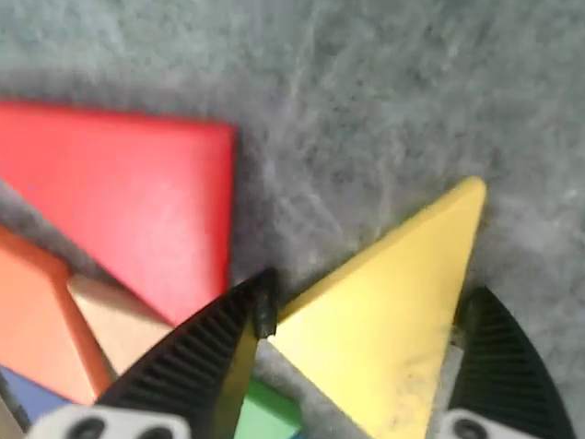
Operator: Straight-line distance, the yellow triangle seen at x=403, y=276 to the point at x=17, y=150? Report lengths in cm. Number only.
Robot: 9.5
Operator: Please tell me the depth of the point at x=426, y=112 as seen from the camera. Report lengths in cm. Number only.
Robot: 9.2
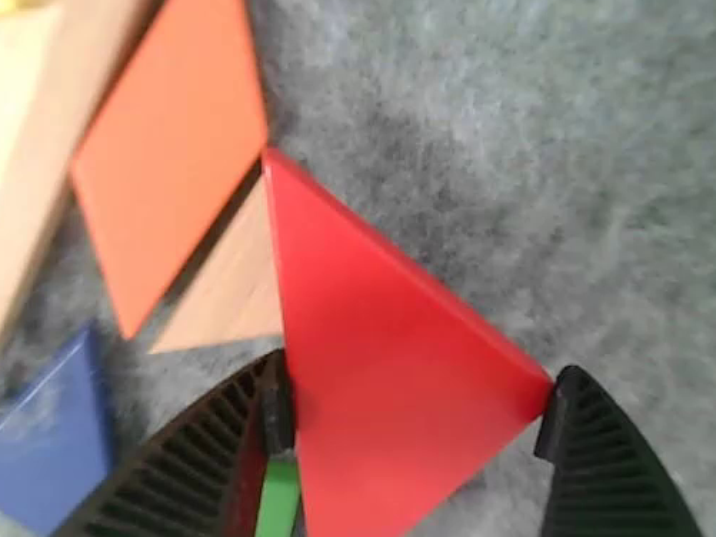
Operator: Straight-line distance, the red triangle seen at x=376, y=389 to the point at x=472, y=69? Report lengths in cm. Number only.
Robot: 6.1
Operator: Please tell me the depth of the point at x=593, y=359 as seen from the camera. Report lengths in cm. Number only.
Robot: 14.2
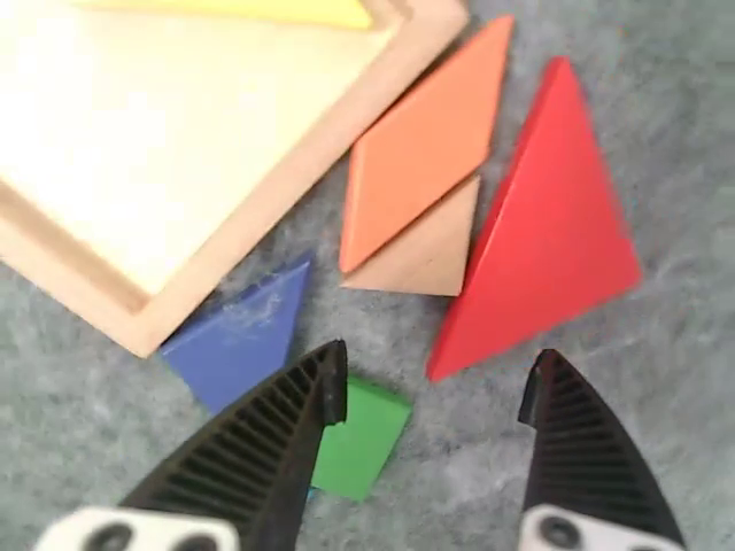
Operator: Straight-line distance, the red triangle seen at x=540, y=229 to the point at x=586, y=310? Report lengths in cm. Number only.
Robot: 3.5
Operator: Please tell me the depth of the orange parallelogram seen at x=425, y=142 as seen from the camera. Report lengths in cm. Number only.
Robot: 13.5
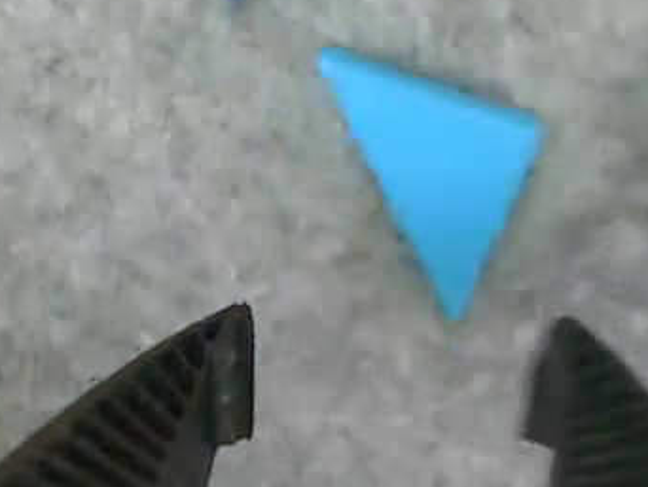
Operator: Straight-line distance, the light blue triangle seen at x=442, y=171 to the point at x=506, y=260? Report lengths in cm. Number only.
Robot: 2.8
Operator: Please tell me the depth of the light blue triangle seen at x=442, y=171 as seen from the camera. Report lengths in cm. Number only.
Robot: 12.9
